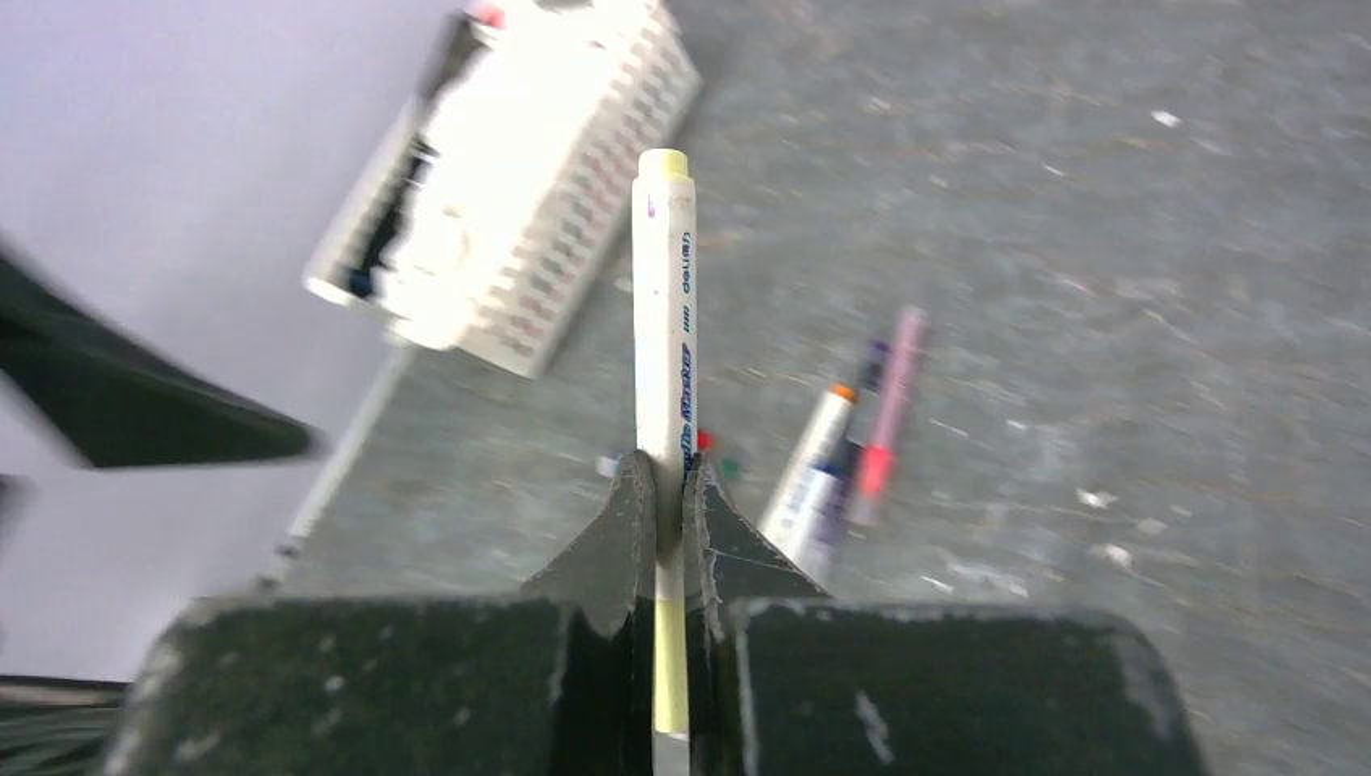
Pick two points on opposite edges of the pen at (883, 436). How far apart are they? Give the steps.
Real span ≈ 12.2 cm
Edges: (859, 526), (918, 309)
Span in the image = √((918 - 859)² + (526 - 309)²) = 225 px
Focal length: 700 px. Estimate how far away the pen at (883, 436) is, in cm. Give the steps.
Depth = focal length · real span / span in the image = 700 · 12.2 / 225 = 38.0 cm
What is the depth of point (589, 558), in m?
0.089
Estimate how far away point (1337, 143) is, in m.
0.311
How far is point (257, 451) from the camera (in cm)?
23.8
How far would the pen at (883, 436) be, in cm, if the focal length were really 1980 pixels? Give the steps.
Depth = focal length · real span / span in the image = 1980 · 12.2 / 225 = 107.4 cm
